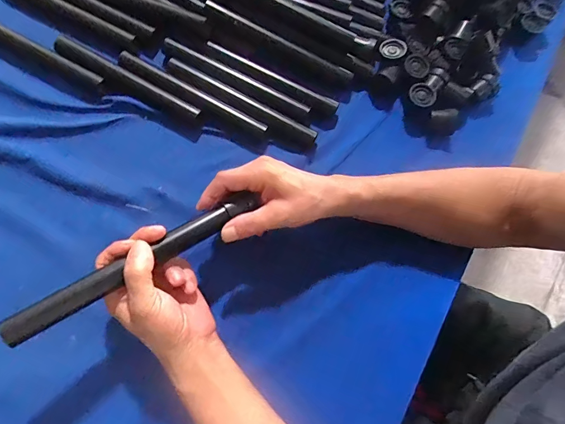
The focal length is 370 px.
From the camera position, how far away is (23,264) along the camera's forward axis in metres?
0.40

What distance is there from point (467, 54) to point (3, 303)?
64.4cm

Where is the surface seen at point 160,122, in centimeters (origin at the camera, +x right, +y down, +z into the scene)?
(-16.0, -11.6, 47.4)

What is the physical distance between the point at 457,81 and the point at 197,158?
1.198 ft

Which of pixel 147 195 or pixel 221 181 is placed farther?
pixel 147 195

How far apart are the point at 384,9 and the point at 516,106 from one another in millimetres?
237

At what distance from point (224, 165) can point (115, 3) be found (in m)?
0.27

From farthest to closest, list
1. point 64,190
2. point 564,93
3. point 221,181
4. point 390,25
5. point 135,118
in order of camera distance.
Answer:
point 564,93, point 390,25, point 135,118, point 64,190, point 221,181

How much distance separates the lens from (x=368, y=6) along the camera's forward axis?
53.6 centimetres

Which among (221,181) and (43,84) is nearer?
(221,181)

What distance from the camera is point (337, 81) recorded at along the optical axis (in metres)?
0.51

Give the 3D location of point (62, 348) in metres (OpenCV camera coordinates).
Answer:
(-0.227, 0.140, 0.377)

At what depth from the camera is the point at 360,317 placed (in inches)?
17.37

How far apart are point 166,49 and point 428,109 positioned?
35.8cm

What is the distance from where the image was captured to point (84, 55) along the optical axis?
1.545 feet

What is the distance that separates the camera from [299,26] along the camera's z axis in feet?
1.62

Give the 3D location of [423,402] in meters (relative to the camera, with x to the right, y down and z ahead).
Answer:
(0.208, 0.282, 0.559)

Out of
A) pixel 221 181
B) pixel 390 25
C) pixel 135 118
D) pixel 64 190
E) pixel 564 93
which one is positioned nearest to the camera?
pixel 221 181

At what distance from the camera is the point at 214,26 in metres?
0.49

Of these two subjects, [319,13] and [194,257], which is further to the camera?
[319,13]

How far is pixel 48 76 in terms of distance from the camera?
471 millimetres

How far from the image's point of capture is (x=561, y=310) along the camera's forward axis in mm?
1203

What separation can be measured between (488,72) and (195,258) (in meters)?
0.47
